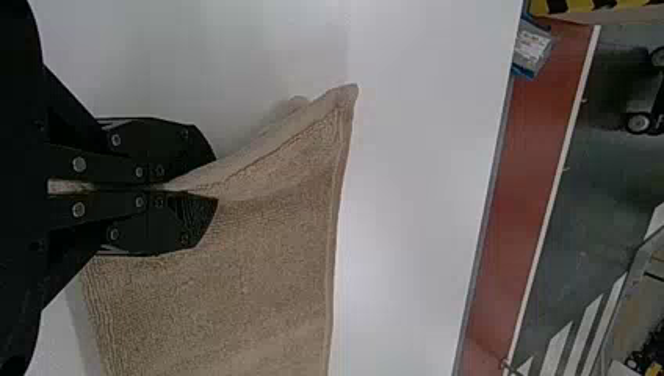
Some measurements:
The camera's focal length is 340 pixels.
What distance separates the spot at pixel 371,126 from the spot at pixel 580,122 in inches? Format: JSON
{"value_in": 112.8}
What's the distance to the spot at pixel 262,188 from the camera position in inches? Format: JSON
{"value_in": 8.3}
The spot at pixel 429,206 and the spot at pixel 371,126: which of them is farther from the lens? Format: JSON
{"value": "spot at pixel 429,206"}
I need to know: is the spot at pixel 519,231 over 200 inches from the camera? Format: JSON
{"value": false}
